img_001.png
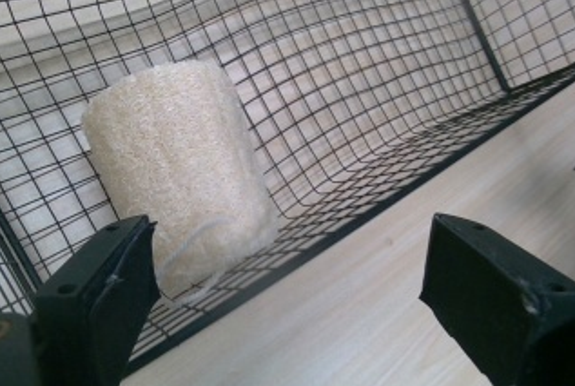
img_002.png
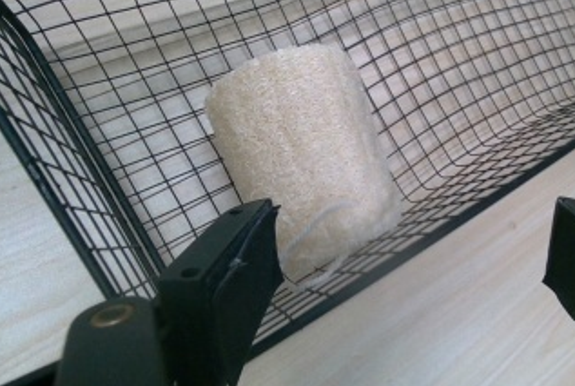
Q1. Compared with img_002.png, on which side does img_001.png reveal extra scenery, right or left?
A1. right

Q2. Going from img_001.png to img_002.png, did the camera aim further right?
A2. no

